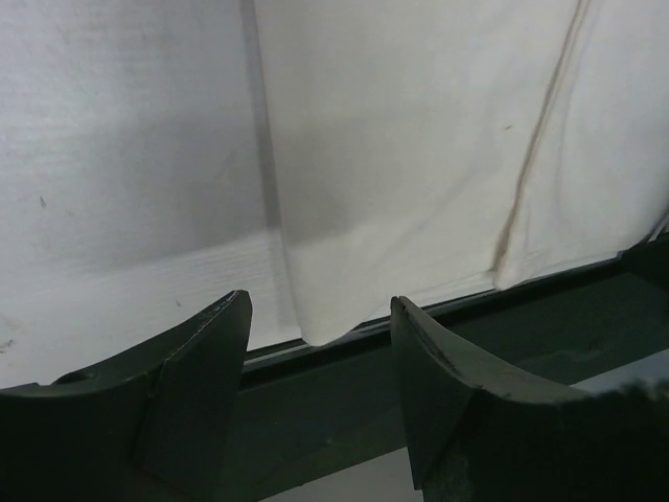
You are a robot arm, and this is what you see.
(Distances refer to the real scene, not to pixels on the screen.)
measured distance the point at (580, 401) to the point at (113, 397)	61mm.
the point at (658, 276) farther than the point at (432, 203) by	60mm.
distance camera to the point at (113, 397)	61mm.
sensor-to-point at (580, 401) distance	40mm.
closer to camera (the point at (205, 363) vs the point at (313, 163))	The point at (205, 363).
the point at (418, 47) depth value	152mm.
